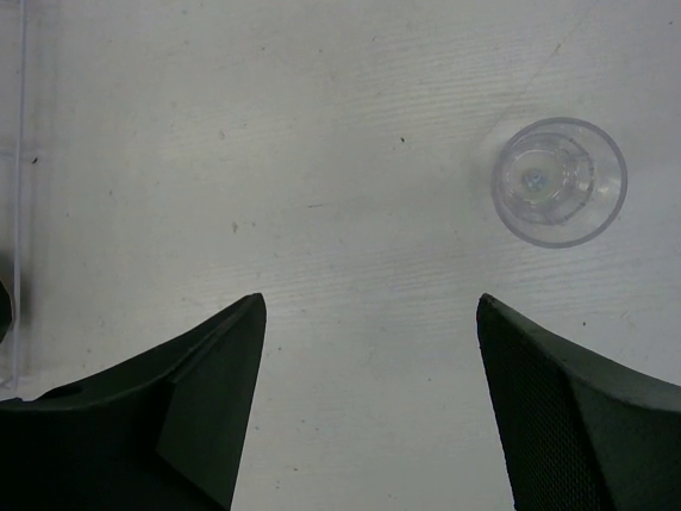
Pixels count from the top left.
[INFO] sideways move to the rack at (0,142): 283 mm to the left
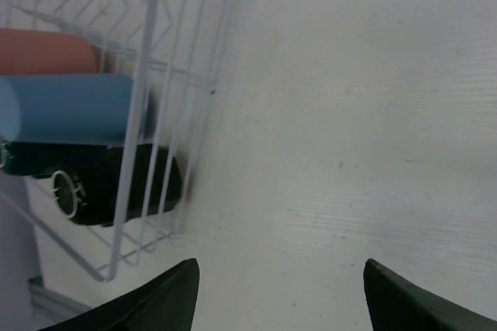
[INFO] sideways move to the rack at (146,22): 100 mm to the left
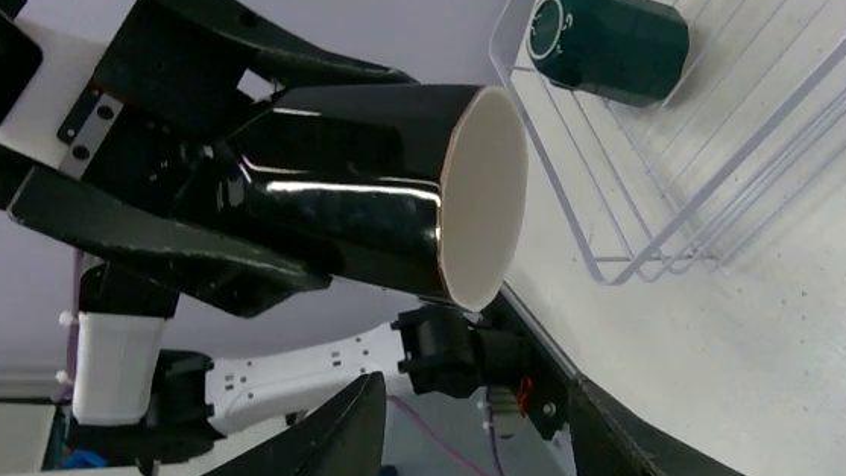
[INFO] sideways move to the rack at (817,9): 232 mm to the right
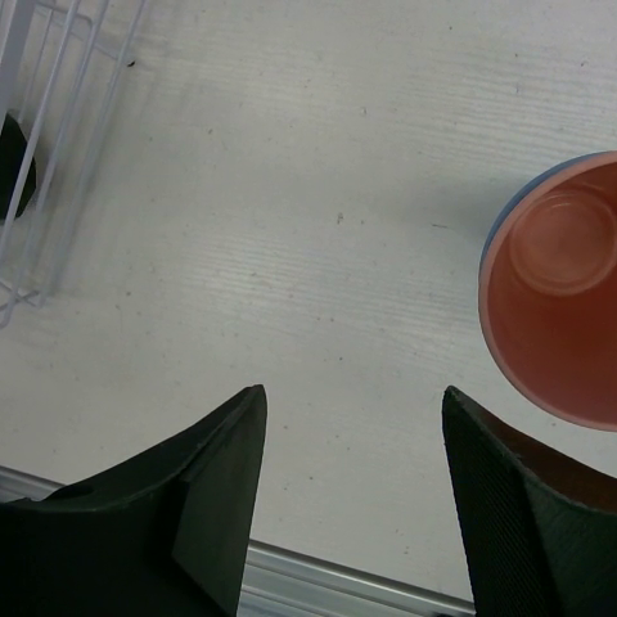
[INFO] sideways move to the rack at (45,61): 206 mm to the left
